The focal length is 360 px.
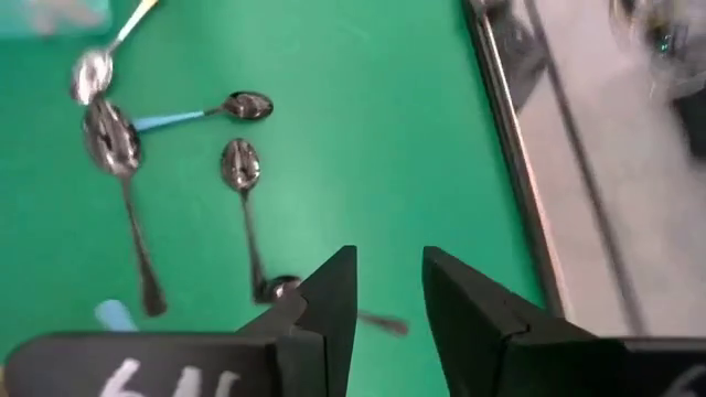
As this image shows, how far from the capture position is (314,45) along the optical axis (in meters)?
0.434

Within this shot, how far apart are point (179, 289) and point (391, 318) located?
22.7 centimetres

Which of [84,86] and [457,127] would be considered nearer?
[84,86]

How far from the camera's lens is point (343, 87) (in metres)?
0.439

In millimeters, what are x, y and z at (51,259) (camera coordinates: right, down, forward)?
(-265, 52, 304)

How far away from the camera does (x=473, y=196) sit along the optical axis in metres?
0.484

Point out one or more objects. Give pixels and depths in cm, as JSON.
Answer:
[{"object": "dark spoon", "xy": [237, 165], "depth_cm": 37.1}]

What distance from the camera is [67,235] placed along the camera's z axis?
1.023ft

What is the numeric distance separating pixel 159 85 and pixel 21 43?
0.376 ft

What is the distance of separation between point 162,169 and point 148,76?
97 mm

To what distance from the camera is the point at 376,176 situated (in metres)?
0.435

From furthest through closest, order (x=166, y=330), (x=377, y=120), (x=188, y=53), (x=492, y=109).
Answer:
1. (x=492, y=109)
2. (x=377, y=120)
3. (x=188, y=53)
4. (x=166, y=330)

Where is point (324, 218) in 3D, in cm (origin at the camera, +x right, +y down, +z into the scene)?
(-3.7, 2.2, 40.3)

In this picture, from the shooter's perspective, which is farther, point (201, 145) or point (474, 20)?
point (474, 20)

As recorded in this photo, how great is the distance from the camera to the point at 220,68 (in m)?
0.386

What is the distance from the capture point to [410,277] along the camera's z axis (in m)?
0.429

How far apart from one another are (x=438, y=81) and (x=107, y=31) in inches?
15.30

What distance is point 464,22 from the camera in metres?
0.532
